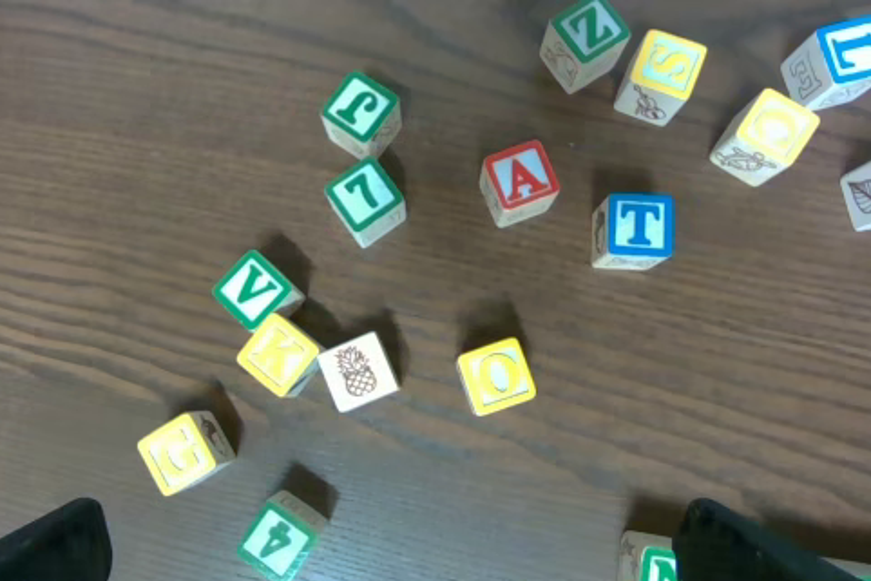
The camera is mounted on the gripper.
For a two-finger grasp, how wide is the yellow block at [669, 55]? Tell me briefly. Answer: 0.030 m wide.
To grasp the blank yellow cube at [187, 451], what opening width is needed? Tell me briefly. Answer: roughly 0.037 m
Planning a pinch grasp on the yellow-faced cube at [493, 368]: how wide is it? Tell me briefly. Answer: Close to 0.031 m.
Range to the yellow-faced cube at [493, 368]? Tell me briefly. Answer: Looks like 0.275 m.
